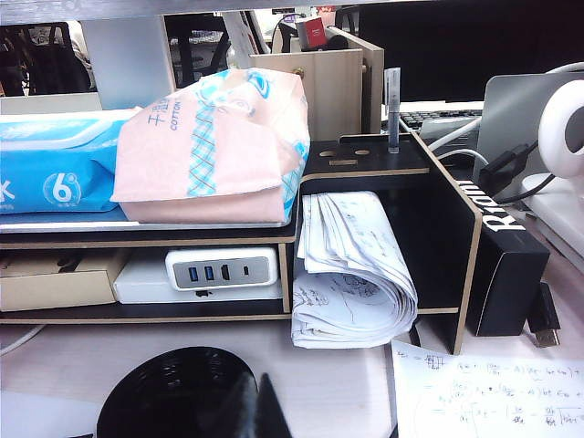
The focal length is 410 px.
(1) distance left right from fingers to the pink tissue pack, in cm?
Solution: left 4.7
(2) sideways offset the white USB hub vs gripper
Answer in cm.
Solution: left 4.9
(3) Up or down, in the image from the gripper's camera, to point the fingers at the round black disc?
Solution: down
